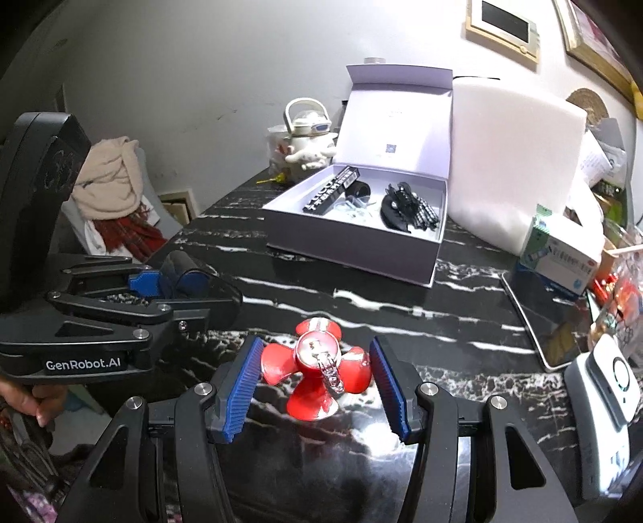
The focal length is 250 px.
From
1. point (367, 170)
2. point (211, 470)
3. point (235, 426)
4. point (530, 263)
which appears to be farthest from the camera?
point (367, 170)

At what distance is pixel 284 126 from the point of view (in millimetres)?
487

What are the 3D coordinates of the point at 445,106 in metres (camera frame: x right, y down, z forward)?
(0.250, -0.329, 0.351)

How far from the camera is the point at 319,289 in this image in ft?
0.88

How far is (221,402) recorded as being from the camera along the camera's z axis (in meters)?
0.07

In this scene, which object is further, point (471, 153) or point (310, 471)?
point (471, 153)

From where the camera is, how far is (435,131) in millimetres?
364

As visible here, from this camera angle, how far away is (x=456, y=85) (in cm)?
27.3

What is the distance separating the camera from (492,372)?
166 mm

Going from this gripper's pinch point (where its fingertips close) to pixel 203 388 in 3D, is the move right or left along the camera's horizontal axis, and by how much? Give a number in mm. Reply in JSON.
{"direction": "left", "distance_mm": 41}

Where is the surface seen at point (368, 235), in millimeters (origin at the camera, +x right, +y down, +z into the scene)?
(55, -42, 256)

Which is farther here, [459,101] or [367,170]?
[367,170]

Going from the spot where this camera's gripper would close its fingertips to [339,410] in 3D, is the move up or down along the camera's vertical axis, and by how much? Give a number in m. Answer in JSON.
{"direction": "down", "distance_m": 0.064}

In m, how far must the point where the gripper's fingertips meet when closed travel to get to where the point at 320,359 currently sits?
0.04

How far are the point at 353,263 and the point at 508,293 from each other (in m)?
0.20

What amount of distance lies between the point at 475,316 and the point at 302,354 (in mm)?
209

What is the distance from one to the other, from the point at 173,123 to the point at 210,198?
0.38 meters

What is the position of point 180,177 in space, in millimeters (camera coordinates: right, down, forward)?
(-599, -430, 912)

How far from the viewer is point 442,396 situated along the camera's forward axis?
0.07m

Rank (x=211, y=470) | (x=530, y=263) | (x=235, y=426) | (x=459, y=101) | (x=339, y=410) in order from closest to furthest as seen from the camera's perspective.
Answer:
(x=211, y=470) → (x=235, y=426) → (x=339, y=410) → (x=530, y=263) → (x=459, y=101)

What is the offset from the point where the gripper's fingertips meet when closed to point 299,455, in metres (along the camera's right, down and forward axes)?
(-0.013, 0.089, 0.009)

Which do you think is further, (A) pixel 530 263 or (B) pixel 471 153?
(B) pixel 471 153

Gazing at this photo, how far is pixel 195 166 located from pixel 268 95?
0.43 m

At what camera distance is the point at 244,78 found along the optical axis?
1.926 feet

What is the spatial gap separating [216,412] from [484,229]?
1.304ft

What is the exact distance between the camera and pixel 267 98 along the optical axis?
621 millimetres

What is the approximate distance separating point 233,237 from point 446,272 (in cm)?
31.2
